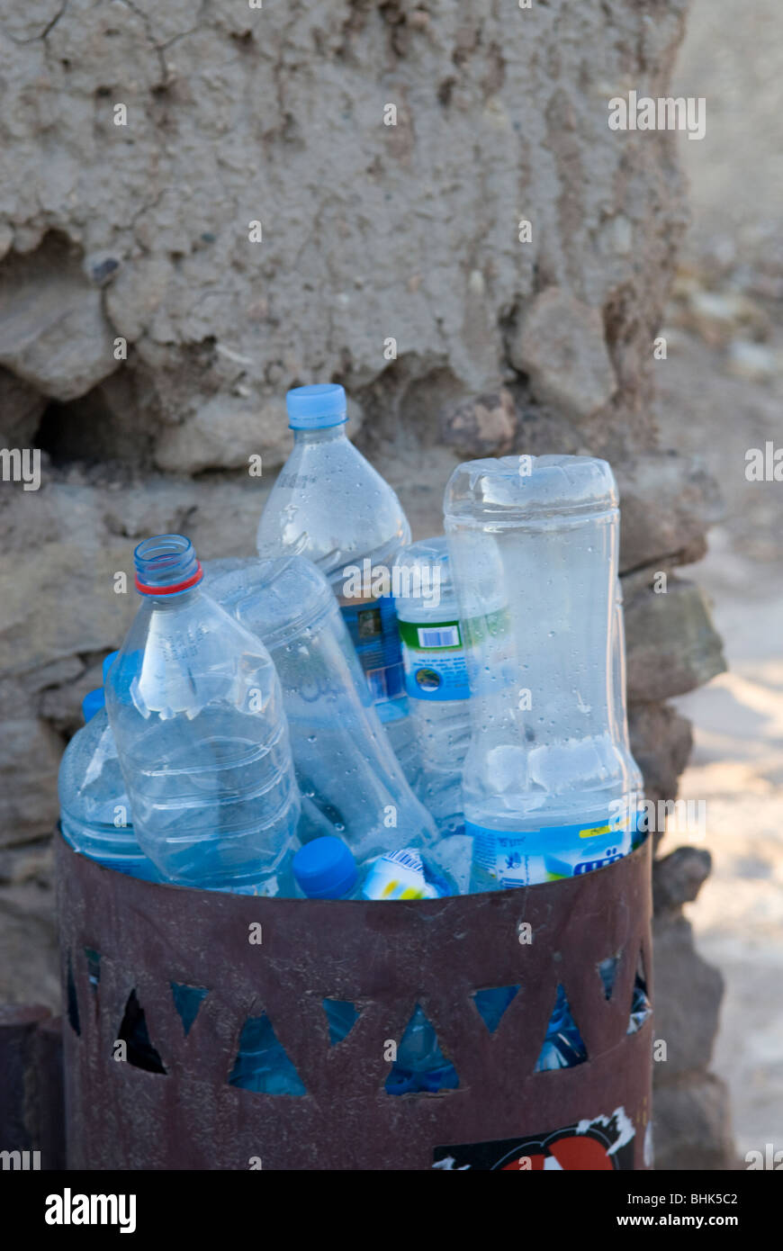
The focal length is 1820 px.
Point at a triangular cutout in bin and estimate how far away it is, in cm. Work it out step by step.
Pixel: (420, 1061)
Endpoints: (419, 1003), (420, 1093)
Apparent span = sqrt((420 - 419)^2 + (1093 - 1003)^2) = 90 px
True span: about 4.5 cm
Depth = focal length * true span / apparent span = 1820 * 4.5 / 90 = 91.0 cm
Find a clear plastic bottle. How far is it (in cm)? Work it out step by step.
Pixel: (542, 666)
Endpoints: (530, 459), (549, 879)
Apparent span = sqrt((549 - 530)^2 + (879 - 459)^2) = 420 px
True span: about 23.4 cm
Depth = focal length * true span / apparent span = 1820 * 23.4 / 420 = 101.4 cm
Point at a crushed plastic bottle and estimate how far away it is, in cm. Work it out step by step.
Pixel: (202, 734)
Endpoints: (157, 539), (239, 889)
Apparent span = sqrt((239 - 157)^2 + (889 - 539)^2) = 359 px
True span: about 18.5 cm
Depth = focal length * true span / apparent span = 1820 * 18.5 / 359 = 93.8 cm
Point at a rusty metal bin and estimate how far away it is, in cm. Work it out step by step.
Pixel: (382, 991)
Endpoints: (67, 1021), (648, 1026)
Apparent span = sqrt((648 - 67)^2 + (1026 - 1021)^2) = 581 px
True span: about 28.6 cm
Depth = focal length * true span / apparent span = 1820 * 28.6 / 581 = 89.6 cm
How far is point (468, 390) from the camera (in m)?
1.321
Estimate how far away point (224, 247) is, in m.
1.221
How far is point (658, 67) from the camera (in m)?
1.355
